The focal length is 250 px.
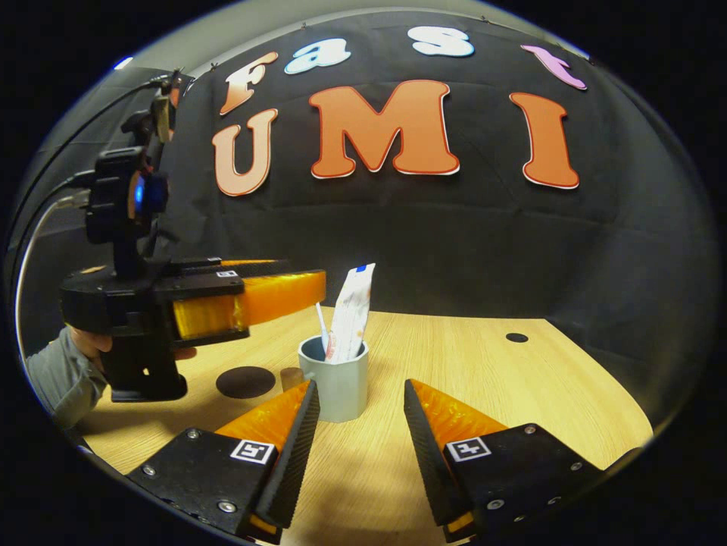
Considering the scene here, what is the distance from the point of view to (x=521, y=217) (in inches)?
19.17

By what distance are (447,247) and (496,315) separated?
0.259 metres

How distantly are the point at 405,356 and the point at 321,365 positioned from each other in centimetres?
24.2

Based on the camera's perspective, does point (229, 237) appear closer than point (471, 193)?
No

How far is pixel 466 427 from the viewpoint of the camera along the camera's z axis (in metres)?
0.080

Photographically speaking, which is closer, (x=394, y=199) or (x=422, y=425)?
(x=422, y=425)

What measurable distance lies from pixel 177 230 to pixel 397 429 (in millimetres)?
949

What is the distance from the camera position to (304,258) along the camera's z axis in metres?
0.701

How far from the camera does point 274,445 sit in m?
0.064

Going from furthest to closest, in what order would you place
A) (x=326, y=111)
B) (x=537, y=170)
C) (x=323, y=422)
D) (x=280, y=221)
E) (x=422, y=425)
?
(x=280, y=221)
(x=326, y=111)
(x=537, y=170)
(x=323, y=422)
(x=422, y=425)

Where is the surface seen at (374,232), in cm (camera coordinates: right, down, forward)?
(2.9, -11.8, 61.5)

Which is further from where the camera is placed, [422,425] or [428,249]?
[428,249]

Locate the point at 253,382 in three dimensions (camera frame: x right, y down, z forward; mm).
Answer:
(-162, 183, 298)

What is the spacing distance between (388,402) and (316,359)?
119 millimetres

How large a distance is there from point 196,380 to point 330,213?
53.9 centimetres

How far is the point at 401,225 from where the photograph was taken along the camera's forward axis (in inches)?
23.19

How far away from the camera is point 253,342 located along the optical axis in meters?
0.436

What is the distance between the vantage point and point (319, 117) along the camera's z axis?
1.754ft

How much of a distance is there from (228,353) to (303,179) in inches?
20.84

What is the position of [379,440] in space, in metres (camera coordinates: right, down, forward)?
(0.019, 0.205, 0.203)

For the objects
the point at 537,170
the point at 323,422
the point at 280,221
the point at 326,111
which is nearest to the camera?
the point at 323,422

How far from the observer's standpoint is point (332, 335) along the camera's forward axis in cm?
27.2

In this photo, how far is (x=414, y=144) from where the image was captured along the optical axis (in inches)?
19.81
